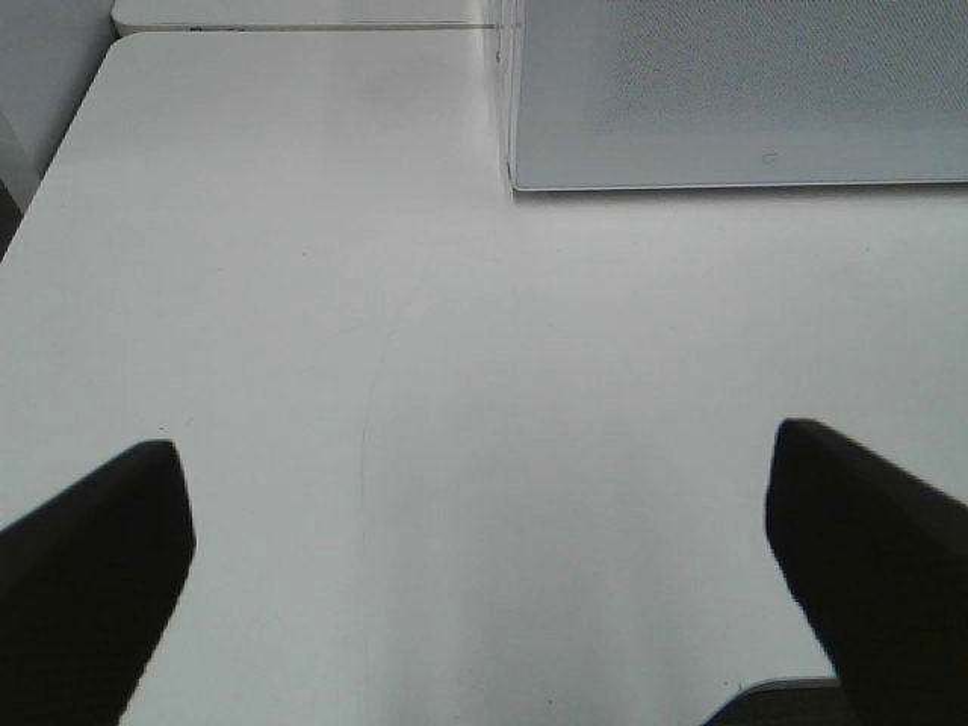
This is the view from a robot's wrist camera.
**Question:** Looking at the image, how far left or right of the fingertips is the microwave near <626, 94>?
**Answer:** Right by 9.7cm.

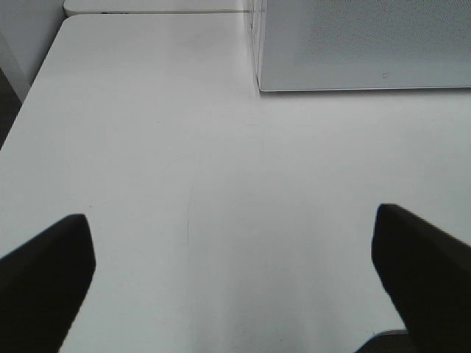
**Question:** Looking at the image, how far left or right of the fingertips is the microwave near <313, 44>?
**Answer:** Right by 10.6cm.

